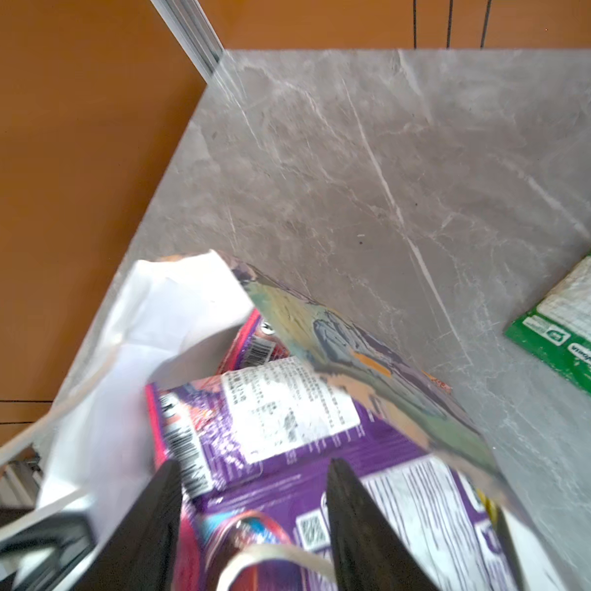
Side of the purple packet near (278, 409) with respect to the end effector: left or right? right
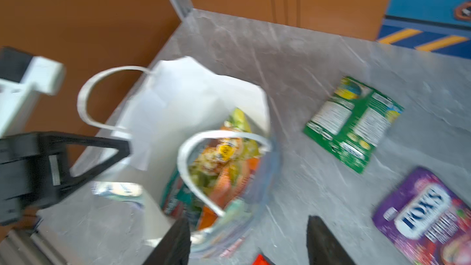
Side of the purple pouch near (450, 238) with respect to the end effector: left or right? right
